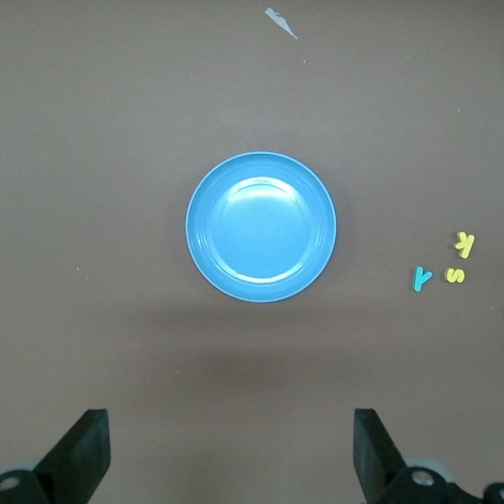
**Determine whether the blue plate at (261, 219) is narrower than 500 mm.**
yes

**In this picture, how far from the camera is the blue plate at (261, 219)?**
56.0 cm

